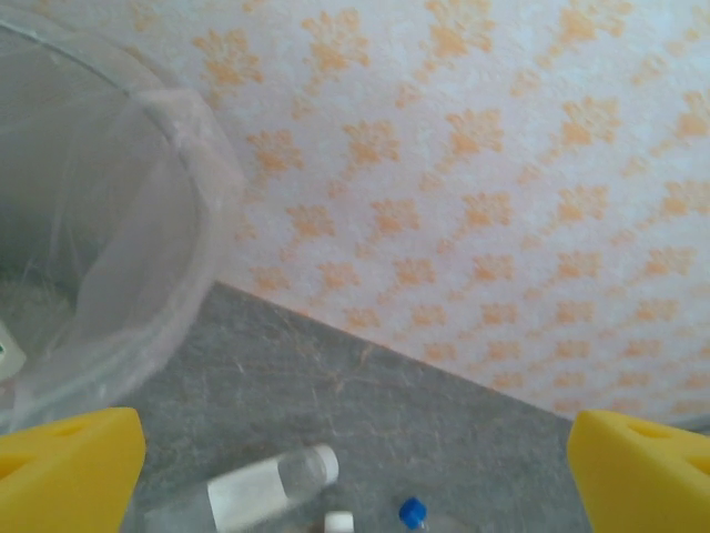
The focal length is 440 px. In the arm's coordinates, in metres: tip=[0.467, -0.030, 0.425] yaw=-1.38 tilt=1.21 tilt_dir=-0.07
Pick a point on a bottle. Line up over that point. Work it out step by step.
Bottle: pixel (227, 504)
Spot straight below the gripper: below the image
Offset right in the image ≈ 0.093 m
Offset up in the image ≈ 0.050 m
Image right, in the arm's axes = (cos(yaw), sin(yaw)) = (cos(-1.38), sin(-1.38)) = (0.190, -0.982)
Image up, in the arm's axes = (-sin(yaw), cos(yaw)) = (0.982, 0.190)
Move = offset right × image right + offset up × image up = 0.093 × (0.190, -0.982) + 0.050 × (0.982, 0.190) = (0.067, -0.082) m
New position = tip + move = (0.467, -0.030) + (0.067, -0.082) = (0.534, -0.112) m
Length of the move = √(0.067² + (-0.082)²) = 0.106 m
Lined up already (within 0.02 m)? 0.106 ≥ 0.02, so no
